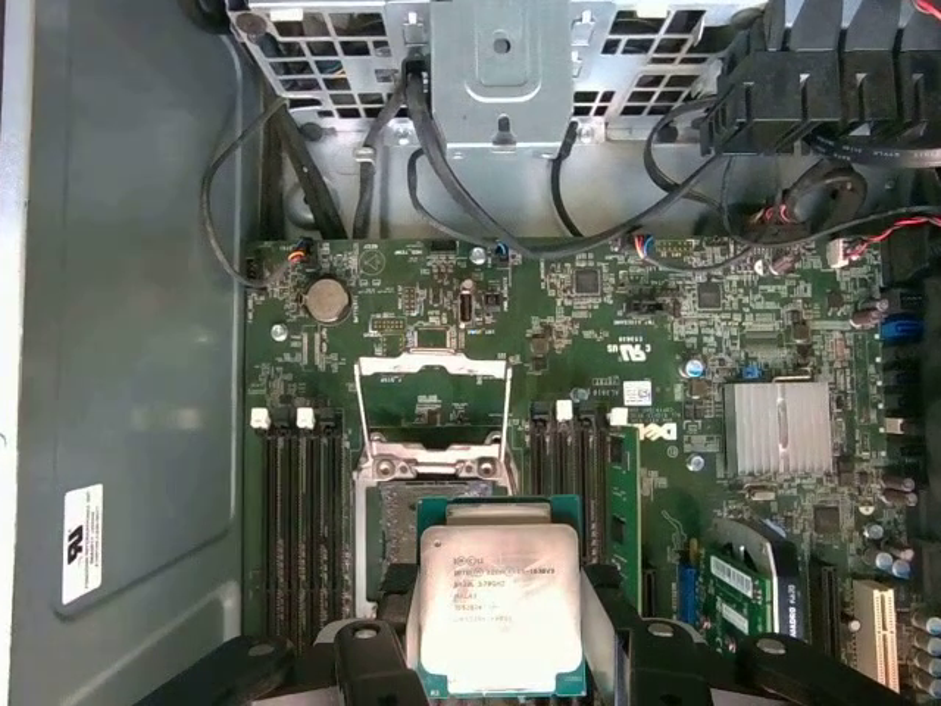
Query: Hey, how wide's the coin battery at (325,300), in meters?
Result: About 0.022 meters.
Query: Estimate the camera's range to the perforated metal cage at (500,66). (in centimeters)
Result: About 19.9 centimeters.
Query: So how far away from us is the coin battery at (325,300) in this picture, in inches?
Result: About 10.7 inches.
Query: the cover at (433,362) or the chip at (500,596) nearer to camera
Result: The chip.
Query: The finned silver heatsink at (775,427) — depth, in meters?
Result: About 0.262 meters.
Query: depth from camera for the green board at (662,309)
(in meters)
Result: About 0.266 meters.
